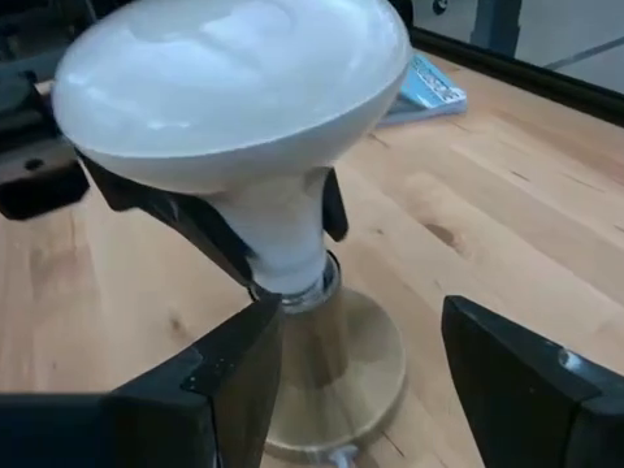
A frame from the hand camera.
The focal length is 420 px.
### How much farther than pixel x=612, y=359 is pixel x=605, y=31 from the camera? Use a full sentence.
The extra depth of pixel x=605, y=31 over pixel x=612, y=359 is 185.2 centimetres.

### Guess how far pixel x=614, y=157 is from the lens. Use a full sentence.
The z-distance from the camera to pixel x=614, y=157 is 33.6 centimetres.

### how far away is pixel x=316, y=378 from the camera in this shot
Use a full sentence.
In this image, the depth of pixel x=316, y=378 is roughly 19.6 centimetres.

